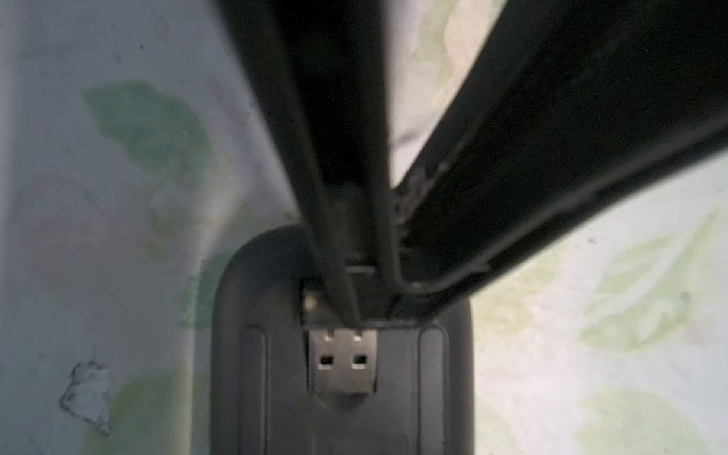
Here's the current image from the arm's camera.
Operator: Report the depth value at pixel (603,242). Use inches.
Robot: 4
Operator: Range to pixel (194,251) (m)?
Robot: 0.09
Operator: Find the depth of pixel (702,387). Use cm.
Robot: 10
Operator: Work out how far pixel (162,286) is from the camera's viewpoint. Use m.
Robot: 0.09
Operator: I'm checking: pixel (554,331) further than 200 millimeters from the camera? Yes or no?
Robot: No.
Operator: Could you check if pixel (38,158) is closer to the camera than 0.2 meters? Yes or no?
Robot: Yes.
